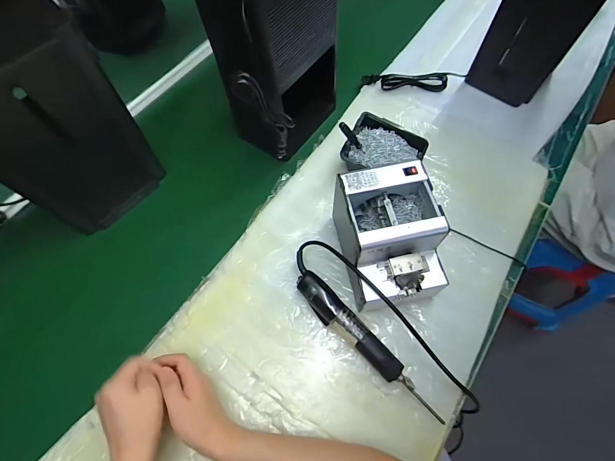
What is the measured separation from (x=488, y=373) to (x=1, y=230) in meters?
1.66

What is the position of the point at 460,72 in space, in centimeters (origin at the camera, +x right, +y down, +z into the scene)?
(34.8, -35.9, 75.1)

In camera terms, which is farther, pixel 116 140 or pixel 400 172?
pixel 116 140

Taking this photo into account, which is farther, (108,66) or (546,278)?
(546,278)

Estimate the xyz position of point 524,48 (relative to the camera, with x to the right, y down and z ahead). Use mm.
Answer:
(428, -359, 651)

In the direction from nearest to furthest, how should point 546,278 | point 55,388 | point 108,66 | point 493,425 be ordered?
1. point 55,388
2. point 108,66
3. point 546,278
4. point 493,425

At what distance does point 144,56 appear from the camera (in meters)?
0.92

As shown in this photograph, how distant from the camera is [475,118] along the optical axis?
2.350ft

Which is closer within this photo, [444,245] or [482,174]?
[444,245]

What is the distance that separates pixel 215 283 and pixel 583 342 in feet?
4.04

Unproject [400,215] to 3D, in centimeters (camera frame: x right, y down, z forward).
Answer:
(14.4, -2.4, 51.1)

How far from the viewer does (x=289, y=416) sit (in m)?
0.47

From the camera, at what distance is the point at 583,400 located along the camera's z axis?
1.18 m

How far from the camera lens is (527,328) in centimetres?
118.0

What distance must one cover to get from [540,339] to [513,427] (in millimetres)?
510

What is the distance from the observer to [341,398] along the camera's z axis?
480mm

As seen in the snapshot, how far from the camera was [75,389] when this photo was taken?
2.195ft

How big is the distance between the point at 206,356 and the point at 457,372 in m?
0.38

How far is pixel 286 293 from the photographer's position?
1.788 ft

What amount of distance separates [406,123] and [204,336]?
0.57 m

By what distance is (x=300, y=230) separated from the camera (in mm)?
592

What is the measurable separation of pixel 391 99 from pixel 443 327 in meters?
0.50

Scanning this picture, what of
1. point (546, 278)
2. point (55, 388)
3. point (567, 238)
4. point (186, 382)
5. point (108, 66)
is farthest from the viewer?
point (546, 278)
